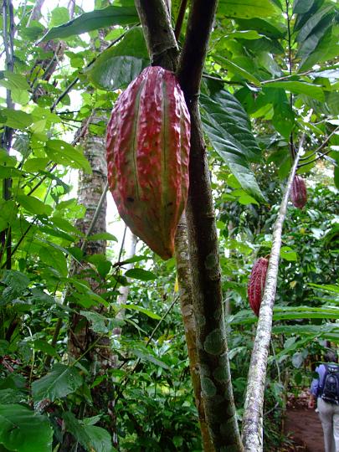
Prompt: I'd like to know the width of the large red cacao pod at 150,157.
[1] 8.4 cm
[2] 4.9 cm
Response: [1]

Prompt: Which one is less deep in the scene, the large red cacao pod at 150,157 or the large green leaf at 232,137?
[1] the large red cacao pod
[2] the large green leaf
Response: [1]

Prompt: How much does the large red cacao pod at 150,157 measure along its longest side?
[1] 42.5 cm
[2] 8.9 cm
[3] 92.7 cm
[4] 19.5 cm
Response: [4]

